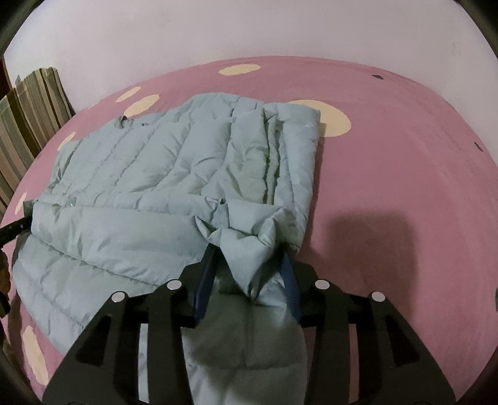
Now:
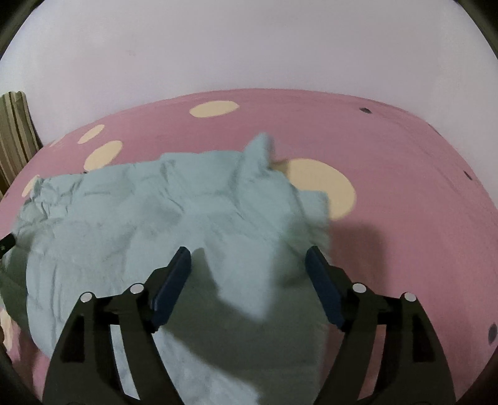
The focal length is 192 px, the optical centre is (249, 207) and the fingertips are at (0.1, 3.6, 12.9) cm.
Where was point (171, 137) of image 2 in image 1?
[202, 88]
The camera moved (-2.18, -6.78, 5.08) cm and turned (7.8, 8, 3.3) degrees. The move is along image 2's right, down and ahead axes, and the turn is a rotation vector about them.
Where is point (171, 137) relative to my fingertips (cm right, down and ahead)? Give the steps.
Same point in image 1: (202, 88)
Lens distortion: too large to triangulate
Depth by eye ≈ 28.1 cm
Right of the camera ≈ -12.7 cm
Down from the camera ≈ -11.4 cm
Offset = (right, down, depth) − fingertips = (-12.7, -11.4, 28.1) − (0.1, 3.6, 12.9) = (-12.8, -15.0, 15.2) cm
Between the fingers? no
